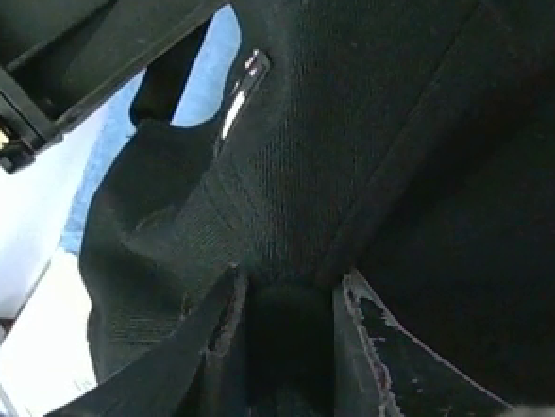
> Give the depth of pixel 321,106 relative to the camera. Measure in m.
Pixel 321,106 sits about 0.153 metres away.
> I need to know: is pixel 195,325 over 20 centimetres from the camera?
No
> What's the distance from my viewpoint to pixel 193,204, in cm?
16.3 centimetres or so.
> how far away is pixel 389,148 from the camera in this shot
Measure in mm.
Roughly 150 millimetres from the viewpoint.
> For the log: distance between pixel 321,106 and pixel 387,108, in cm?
It comes to 1.4 centimetres.
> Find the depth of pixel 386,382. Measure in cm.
8.7 centimetres from the camera.
